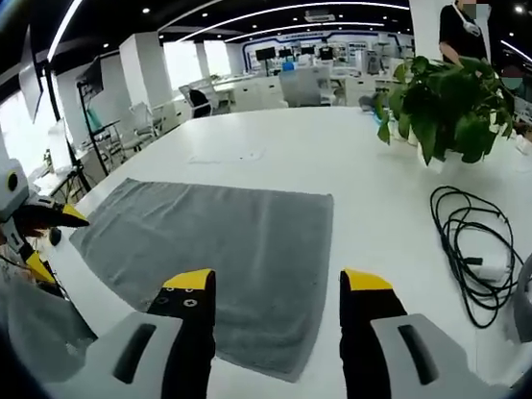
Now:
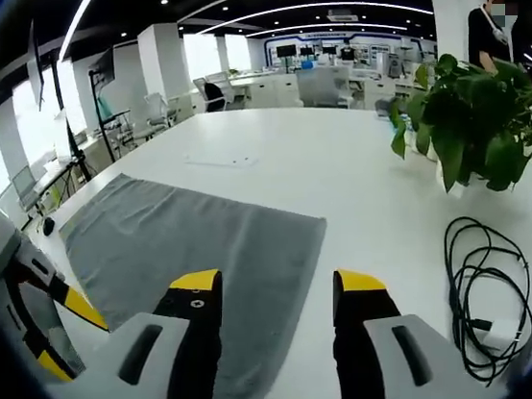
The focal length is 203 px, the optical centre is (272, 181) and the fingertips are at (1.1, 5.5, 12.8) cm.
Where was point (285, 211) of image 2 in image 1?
[296, 192]
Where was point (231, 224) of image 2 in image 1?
[253, 208]
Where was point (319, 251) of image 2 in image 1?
[332, 220]
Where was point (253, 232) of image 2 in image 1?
[273, 213]
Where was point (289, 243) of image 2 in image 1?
[306, 218]
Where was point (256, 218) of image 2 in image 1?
[274, 201]
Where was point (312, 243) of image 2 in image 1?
[325, 216]
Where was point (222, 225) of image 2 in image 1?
[245, 209]
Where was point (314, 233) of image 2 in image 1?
[325, 208]
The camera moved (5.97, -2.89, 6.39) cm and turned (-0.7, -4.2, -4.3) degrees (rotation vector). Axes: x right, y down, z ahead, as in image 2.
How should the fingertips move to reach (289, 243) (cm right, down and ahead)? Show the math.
Match in image 1: (306, 218)
Lens distortion: small
Corrected for the turn = (306, 218) rotated by (0.7, 4.2, 4.3) degrees = (319, 219)
Shift in x = 319 − 289 = 30 px
Pixels from centre = 319 − 272 = 47 px
Depth = (focal length × move right − pixels from centre × move ahead) ÷ shift = (203 × 5.97 − 47 × 6.39) ÷ 30 = (1211.91 − 300.33) ÷ 30 = 911.58 ÷ 30 = 30.4 cm
Right of the camera ≈ 2.6 cm
Down from the camera ≈ 9.7 cm
From the fingertips = (right, down, depth) − fingertips = (2.6, 9.7, 30.4) − (1.1, 5.5, 12.8) = (1.5, 4.2, 17.6) cm
If I closed now, would that point be between the fingertips? no
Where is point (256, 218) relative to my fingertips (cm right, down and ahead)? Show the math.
Match in image 1: (274, 201)
Lens distortion: small
Corrected for the turn = (274, 201) rotated by (0.7, 4.2, 4.3) degrees = (287, 199)
Shift in x = 287 − 256 = 31 px
Pixels from centre = 287 − 272 = 15 px
Depth = (focal length × move right − pixels from centre × move ahead) ÷ shift = (203 × 5.97 − 15 × 6.39) ÷ 31 = (1211.91 − 95.85) ÷ 31 = 1116.06 ÷ 31 = 36.0 cm
Right of the camera ≈ -2.8 cm
Down from the camera ≈ 6.7 cm
From the fingertips = (right, down, depth) − fingertips = (-2.8, 6.7, 36.0) − (1.1, 5.5, 12.8) = (-3.9, 1.2, 23.2) cm
If I closed now, would that point be between the fingertips? no
